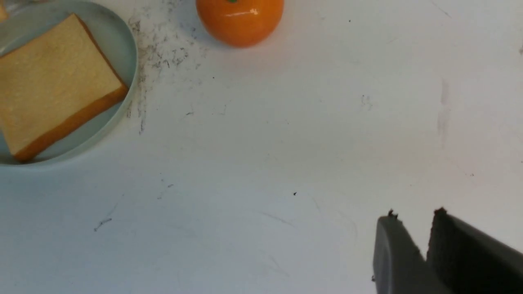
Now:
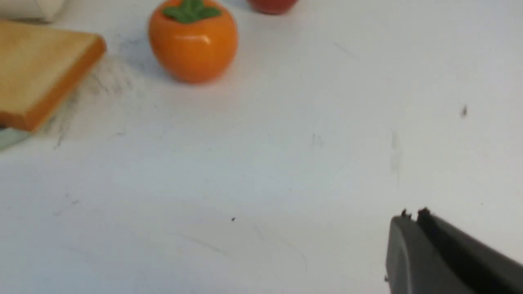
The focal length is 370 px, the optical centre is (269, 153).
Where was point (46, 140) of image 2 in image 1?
[132, 126]
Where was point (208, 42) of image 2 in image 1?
[256, 13]
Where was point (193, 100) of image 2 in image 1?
[247, 67]
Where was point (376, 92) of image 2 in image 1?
[430, 34]
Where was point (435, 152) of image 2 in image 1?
[485, 108]
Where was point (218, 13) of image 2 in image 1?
out of view
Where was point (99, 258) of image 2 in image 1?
[198, 233]
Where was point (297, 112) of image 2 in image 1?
[347, 70]
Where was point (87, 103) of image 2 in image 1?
[155, 82]
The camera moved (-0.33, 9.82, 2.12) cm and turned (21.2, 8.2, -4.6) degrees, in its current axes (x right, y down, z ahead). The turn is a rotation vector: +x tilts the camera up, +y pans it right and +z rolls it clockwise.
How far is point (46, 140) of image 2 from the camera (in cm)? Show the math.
Same point in image 1: (132, 126)
Lens distortion: small
Corrected for the turn = (132, 126) rotated by (-21.2, -8.2, 4.6) degrees = (58, 255)
Shift in y = 255 − 140 = 115 px
Pixels from centre = 255 − 153 = 102 px
Depth = (focal length × move down − pixels from centre × move ahead) ÷ shift = (370 × 9.82 − 102 × 2.12) ÷ 115 = (3633.4 − 216.24) ÷ 115 = 3417.16 ÷ 115 = 29.7 cm
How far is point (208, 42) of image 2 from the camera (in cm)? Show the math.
Same point in image 1: (256, 13)
Lens distortion: small
Corrected for the turn = (256, 13) rotated by (-21.2, -8.2, 4.6) degrees = (210, 153)
Shift in y = 153 − 42 = 111 px
Pixels from centre = 153 − 153 = 0 px
Depth = (focal length × move down − pixels from centre × move ahead) ÷ shift = (370 × 9.82 − 0 × 2.12) ÷ 111 = (3633.4 − 0) ÷ 111 = 3633.4 ÷ 111 = 32.7 cm
